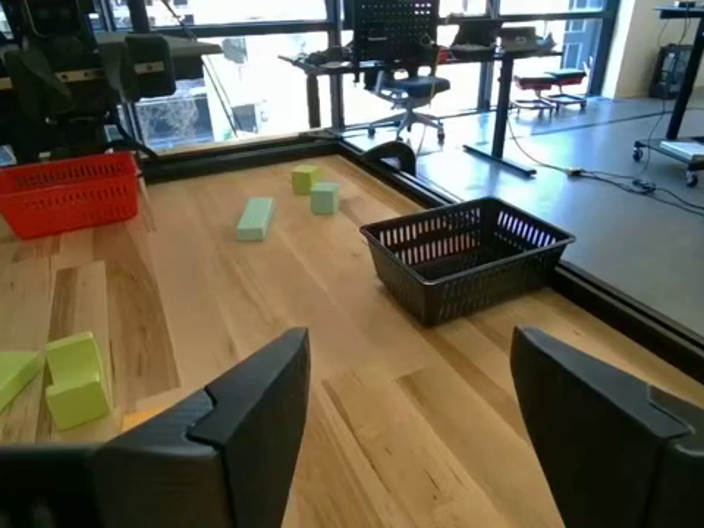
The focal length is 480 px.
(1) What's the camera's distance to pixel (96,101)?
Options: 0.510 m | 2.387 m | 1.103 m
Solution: 0.510 m
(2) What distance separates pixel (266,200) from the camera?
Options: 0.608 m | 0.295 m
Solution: 0.608 m
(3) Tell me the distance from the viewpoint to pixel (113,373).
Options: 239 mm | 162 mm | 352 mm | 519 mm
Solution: 352 mm
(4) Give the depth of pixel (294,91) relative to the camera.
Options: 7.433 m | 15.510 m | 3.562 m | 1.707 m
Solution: 3.562 m
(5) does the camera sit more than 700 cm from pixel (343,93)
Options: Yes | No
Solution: No
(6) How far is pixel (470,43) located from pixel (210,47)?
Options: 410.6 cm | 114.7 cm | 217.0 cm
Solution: 217.0 cm
